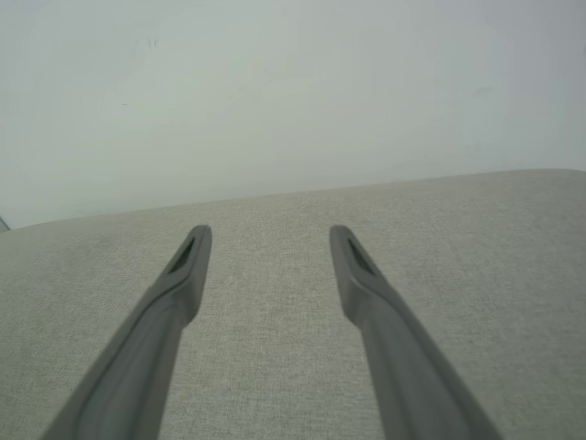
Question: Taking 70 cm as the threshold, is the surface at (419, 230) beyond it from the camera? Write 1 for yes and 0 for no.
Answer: 0

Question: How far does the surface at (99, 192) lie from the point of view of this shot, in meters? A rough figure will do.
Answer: 0.67 m

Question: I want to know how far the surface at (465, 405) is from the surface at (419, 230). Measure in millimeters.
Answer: 298 mm

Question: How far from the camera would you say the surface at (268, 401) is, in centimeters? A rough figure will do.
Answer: 21 cm

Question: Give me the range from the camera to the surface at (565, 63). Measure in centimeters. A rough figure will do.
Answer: 49 cm

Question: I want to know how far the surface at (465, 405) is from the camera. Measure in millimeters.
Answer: 55 mm

